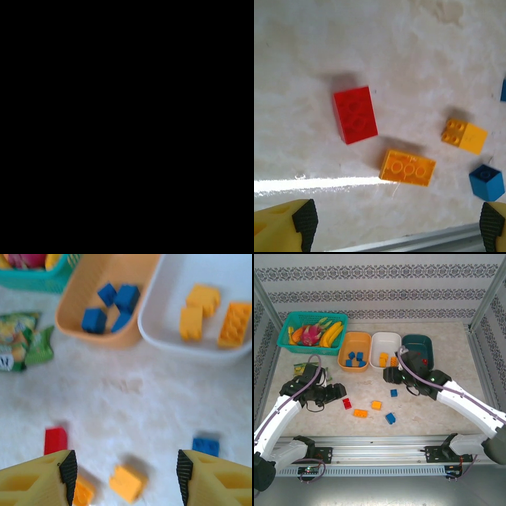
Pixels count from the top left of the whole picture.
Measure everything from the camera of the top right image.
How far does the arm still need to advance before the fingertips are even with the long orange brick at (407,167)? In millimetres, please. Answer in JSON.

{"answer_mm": 132}

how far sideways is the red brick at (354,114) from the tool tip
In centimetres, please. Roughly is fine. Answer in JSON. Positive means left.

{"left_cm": 4}

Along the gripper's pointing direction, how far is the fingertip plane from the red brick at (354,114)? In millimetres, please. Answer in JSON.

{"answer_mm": 117}

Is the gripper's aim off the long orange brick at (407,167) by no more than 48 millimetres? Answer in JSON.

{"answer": false}

